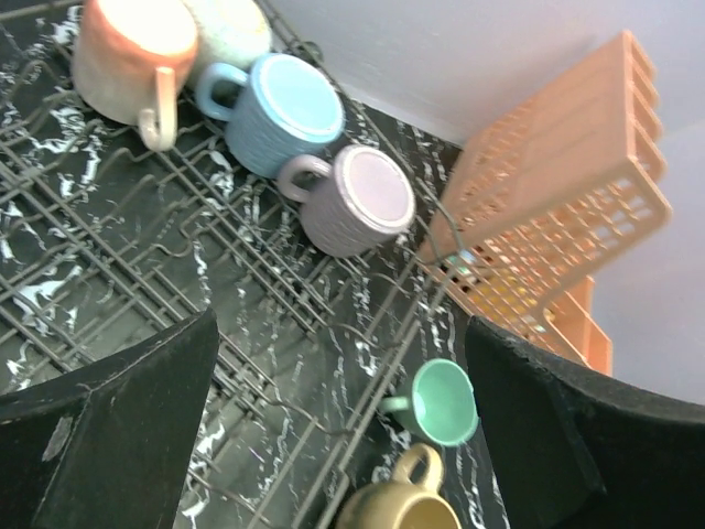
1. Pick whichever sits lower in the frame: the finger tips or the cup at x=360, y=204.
The finger tips
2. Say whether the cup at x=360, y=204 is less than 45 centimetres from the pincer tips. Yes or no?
Yes
